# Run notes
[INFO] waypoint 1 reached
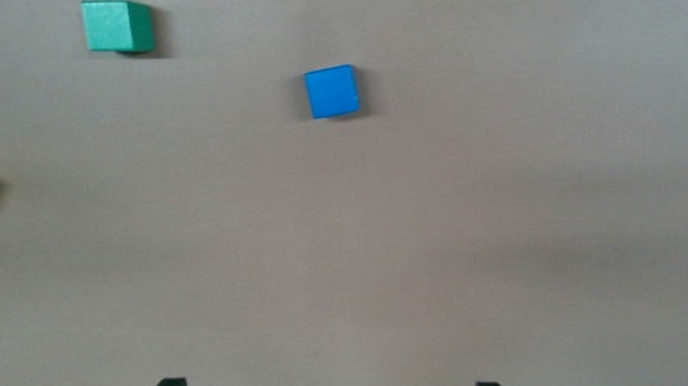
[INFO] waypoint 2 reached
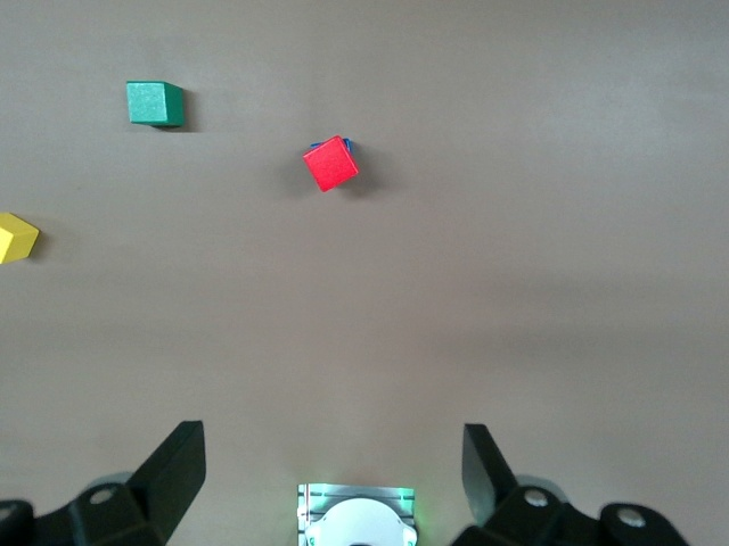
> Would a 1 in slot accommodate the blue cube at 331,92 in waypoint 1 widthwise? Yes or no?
no
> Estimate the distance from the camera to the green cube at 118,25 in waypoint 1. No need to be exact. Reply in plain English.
Close to 20 in.
